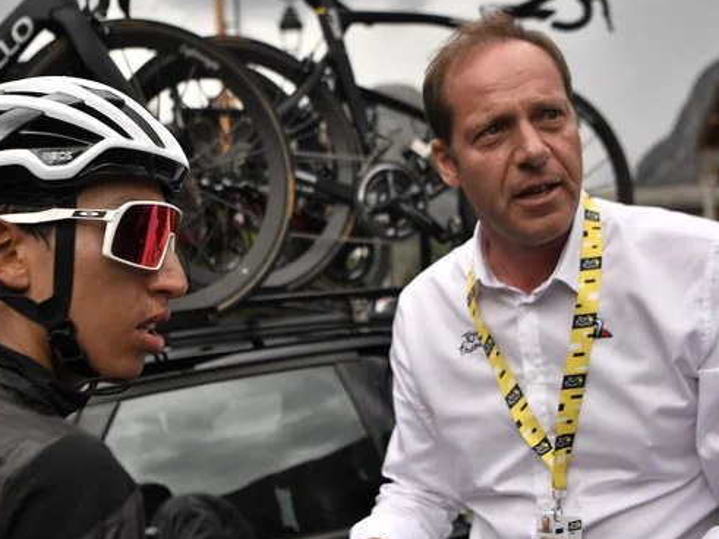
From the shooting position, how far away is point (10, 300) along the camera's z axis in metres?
1.27

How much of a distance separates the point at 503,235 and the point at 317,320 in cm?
137

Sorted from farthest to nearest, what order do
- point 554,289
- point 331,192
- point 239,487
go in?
point 331,192 → point 239,487 → point 554,289

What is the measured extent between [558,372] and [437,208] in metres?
3.40

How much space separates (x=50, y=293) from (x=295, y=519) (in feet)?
5.15

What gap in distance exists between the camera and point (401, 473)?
2.27m

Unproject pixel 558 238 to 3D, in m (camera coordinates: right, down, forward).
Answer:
(0.47, -0.07, 2.19)

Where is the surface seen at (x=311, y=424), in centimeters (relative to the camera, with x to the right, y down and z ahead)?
(-15, 48, 286)

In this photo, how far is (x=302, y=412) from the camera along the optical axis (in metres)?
2.87

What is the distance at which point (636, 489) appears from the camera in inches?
76.3

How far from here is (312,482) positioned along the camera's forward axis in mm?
2761

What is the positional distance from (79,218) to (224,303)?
2163 mm

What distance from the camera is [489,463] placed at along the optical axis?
2068 millimetres

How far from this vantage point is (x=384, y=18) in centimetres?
560

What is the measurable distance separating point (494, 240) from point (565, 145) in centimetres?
28

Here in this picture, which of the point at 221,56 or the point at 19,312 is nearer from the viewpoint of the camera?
the point at 19,312

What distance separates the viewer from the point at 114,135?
4.46ft

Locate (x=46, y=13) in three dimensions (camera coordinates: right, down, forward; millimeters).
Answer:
(-1216, -992, 3577)

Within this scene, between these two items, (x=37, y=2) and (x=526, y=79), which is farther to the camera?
(x=37, y=2)

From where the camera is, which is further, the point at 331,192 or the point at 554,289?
the point at 331,192

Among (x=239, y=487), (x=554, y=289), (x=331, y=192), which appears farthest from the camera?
(x=331, y=192)

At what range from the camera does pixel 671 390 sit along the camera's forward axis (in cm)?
196

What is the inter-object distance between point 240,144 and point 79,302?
3.07m
